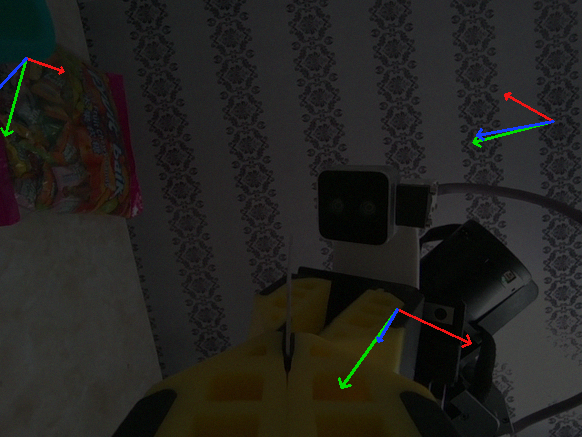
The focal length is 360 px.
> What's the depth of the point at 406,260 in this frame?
approximately 192 mm
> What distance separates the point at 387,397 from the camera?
approximately 61 mm
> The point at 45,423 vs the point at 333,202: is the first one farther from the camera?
yes
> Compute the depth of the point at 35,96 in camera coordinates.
approximately 342 mm
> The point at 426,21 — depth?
approximately 587 mm
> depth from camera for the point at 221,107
approximately 619 mm
